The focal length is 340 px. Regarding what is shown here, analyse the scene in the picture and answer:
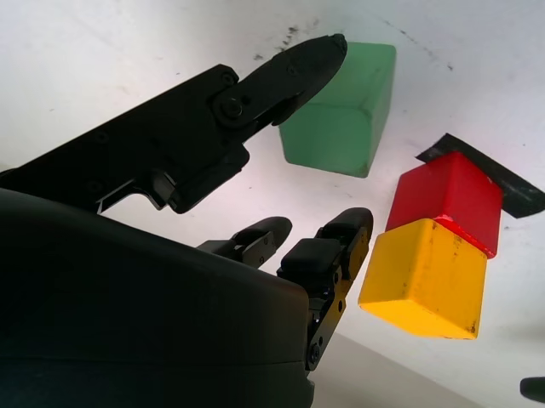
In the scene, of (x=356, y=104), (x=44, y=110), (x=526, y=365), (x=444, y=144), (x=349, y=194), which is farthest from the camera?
(x=526, y=365)

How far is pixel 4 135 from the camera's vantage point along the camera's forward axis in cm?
51.9

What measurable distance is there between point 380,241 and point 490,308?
0.236 meters

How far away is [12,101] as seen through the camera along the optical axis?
0.403m

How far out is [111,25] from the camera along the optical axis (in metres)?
0.232

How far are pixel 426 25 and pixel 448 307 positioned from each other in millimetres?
137

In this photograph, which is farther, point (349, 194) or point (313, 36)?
point (349, 194)

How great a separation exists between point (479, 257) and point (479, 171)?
0.055m

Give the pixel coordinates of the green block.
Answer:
(340, 110)

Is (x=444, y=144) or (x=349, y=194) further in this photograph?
(x=349, y=194)

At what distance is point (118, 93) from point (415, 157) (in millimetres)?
255

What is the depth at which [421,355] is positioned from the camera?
24.84 inches

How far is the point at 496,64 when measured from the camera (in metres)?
0.153

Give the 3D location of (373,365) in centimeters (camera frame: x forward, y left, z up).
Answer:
(78.4, -22.1, -38.1)

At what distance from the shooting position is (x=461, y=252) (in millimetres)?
184

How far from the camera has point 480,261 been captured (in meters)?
0.188

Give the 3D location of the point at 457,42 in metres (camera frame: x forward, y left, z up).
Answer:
(0.153, -0.082, 0.075)

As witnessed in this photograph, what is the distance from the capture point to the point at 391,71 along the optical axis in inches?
6.49
